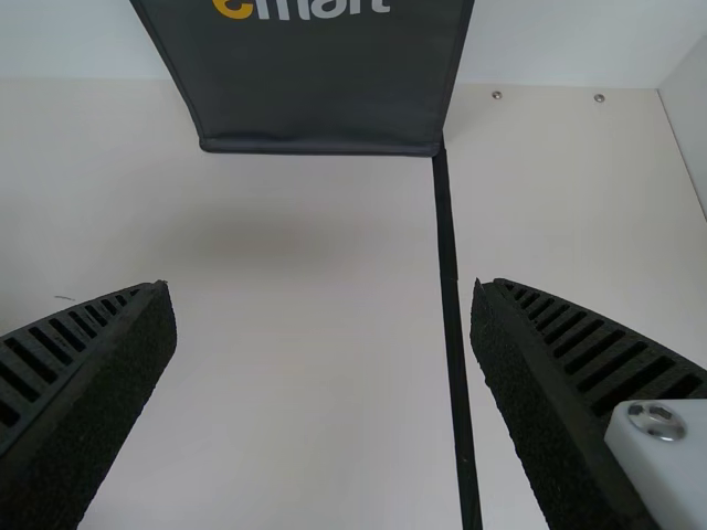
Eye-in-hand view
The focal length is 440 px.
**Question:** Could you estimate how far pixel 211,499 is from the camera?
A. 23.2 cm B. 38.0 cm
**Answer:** B

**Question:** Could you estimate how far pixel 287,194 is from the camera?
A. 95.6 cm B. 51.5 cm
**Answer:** B

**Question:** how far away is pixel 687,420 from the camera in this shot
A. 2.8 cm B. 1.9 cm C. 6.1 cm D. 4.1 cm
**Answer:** C

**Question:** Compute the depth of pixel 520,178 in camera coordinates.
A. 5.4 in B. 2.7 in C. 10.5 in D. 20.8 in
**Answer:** D

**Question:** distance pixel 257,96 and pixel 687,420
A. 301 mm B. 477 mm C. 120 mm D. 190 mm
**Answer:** B

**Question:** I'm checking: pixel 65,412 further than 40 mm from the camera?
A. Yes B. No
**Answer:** A

